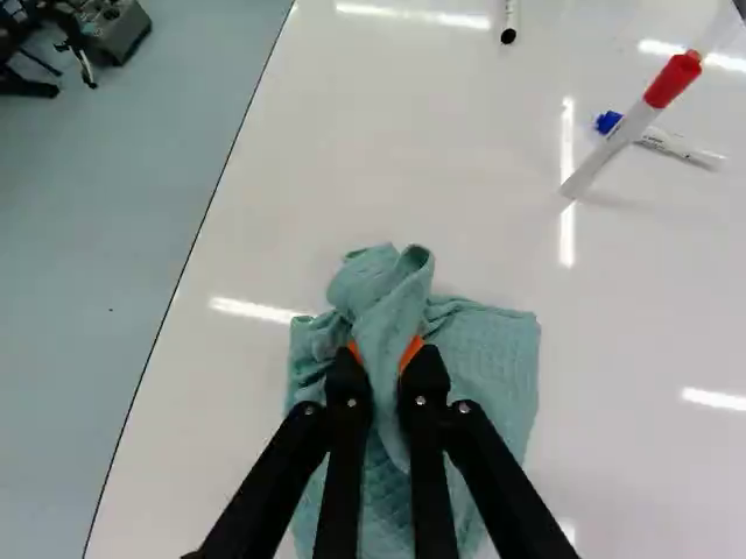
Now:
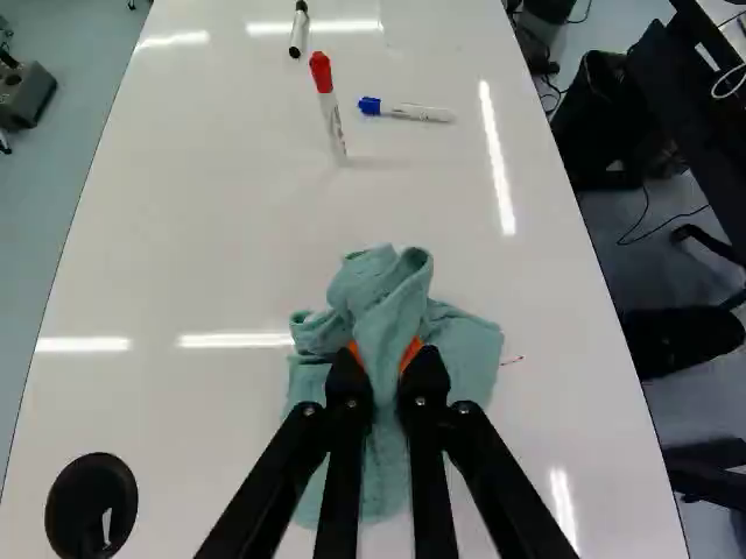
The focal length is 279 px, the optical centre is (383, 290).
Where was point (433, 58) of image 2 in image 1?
hidden
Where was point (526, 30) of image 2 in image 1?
hidden
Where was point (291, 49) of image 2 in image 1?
[507, 32]
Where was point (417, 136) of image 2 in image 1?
[674, 179]
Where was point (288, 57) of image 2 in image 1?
[498, 42]
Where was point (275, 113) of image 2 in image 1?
[483, 110]
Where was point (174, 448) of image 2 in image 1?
out of view
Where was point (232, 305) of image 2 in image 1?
hidden
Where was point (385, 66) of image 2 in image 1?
[622, 76]
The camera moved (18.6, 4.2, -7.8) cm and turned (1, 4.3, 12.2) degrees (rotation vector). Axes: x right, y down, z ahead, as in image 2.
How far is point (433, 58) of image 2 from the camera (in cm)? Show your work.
Same point in image 1: hidden, so can't triangulate
Estimated depth ≈ 40.4 cm
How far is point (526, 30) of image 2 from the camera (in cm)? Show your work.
Same point in image 1: hidden, so can't triangulate
Estimated depth ≈ 140.6 cm
